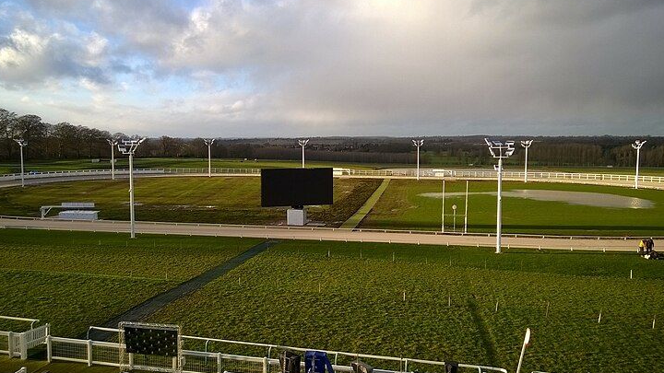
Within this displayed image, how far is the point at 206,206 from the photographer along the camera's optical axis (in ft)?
208

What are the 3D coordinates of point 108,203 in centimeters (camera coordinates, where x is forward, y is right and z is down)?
(6457, -2786, 219)

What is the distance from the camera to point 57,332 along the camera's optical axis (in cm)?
2111

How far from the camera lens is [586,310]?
24961 mm

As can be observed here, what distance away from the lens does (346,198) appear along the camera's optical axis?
70.9 meters

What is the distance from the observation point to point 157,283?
28929mm

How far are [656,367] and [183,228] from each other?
39.0 m

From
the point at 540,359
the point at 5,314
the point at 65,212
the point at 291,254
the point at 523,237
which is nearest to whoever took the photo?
the point at 540,359

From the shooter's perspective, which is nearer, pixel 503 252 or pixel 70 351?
pixel 70 351

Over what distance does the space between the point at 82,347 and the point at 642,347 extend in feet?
68.1

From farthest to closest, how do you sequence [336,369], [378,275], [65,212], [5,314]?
[65,212] > [378,275] > [5,314] > [336,369]

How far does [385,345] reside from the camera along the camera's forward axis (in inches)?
801

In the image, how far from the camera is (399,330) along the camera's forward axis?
868 inches

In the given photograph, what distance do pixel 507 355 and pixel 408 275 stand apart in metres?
12.0

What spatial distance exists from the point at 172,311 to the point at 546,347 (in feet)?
52.6

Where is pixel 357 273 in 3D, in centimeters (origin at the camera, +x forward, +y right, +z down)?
(3181, 153, 530)

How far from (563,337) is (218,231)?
32433mm

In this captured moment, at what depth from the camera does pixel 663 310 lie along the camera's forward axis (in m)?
25.0

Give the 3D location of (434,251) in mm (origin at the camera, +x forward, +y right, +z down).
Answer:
(39010, 7589, 4841)

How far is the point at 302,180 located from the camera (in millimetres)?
51656

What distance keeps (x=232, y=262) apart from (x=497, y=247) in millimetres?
19082

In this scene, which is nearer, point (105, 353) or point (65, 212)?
point (105, 353)

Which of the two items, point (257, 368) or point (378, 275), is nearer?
point (257, 368)
